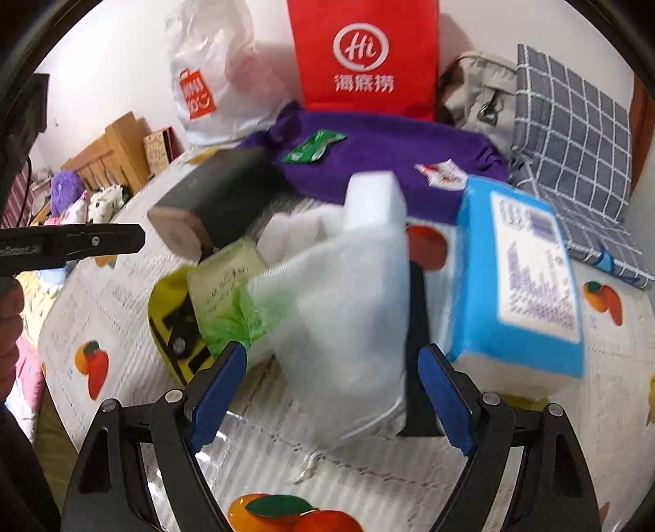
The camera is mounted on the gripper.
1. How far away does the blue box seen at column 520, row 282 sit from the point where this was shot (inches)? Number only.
4.5
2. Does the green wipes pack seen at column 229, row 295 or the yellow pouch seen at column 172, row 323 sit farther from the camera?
yellow pouch
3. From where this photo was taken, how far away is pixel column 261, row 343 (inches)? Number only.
4.7
